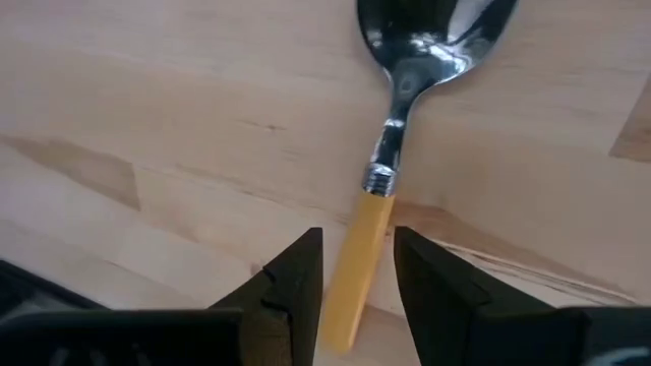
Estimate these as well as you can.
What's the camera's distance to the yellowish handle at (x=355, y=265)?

~13.6 centimetres

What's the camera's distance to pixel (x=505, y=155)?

~10.9 centimetres

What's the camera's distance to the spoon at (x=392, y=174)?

~11.7 centimetres

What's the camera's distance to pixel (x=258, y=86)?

~12.9 centimetres

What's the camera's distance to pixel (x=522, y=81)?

~9.8 centimetres

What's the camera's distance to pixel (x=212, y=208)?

~16.8 centimetres

